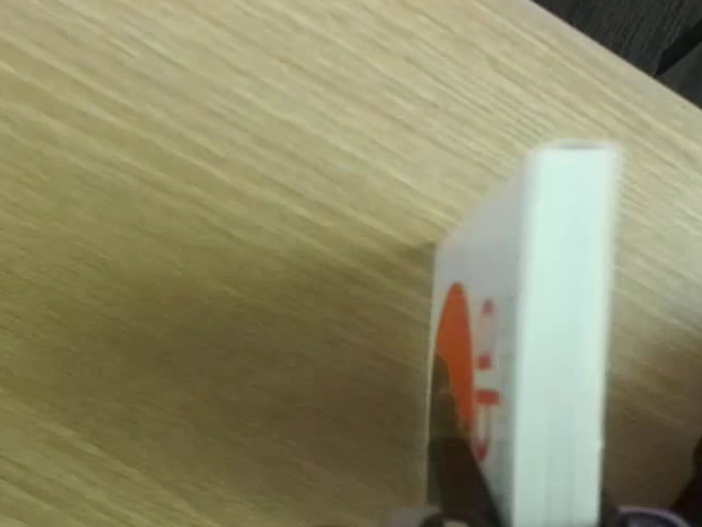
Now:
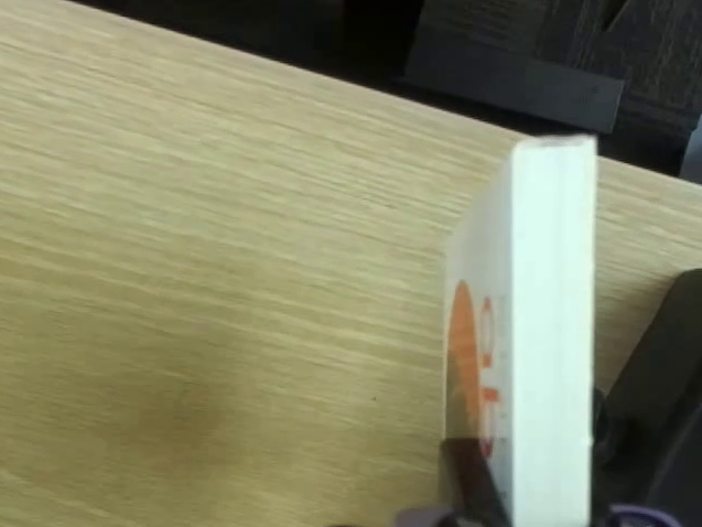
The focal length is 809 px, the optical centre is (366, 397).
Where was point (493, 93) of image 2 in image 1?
hidden
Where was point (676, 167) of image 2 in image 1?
hidden
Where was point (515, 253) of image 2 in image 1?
moved
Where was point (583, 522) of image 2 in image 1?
on the gripper
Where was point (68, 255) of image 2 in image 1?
[128, 107]
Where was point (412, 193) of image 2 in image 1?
[563, 141]
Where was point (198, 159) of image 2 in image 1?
[321, 31]
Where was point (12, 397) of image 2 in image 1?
[8, 273]
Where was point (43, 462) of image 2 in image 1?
[31, 368]
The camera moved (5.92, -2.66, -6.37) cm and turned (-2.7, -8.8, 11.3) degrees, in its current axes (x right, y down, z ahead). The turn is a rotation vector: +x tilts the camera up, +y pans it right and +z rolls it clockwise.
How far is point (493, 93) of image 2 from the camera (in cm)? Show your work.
Same point in image 1: hidden, so can't triangulate
Depth by eye ≈ 104.4 cm
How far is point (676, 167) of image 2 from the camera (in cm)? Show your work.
Same point in image 1: hidden, so can't triangulate
Depth by eye ≈ 111.3 cm
